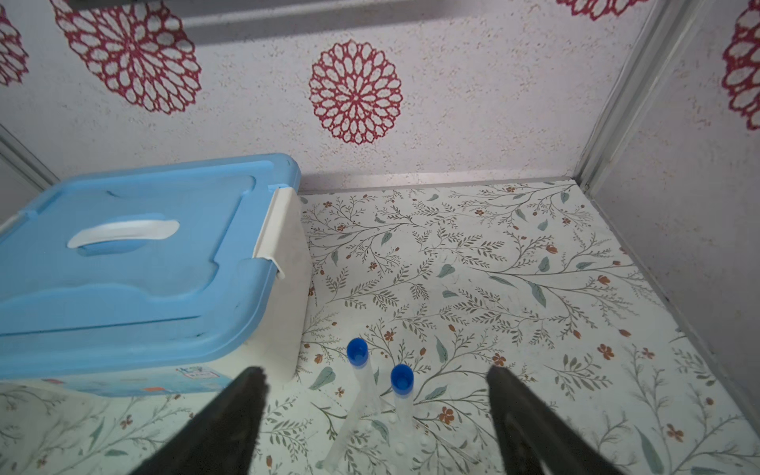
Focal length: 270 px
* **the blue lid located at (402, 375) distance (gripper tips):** 9 centimetres
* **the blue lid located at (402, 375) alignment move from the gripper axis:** right by 2 centimetres, down by 7 centimetres
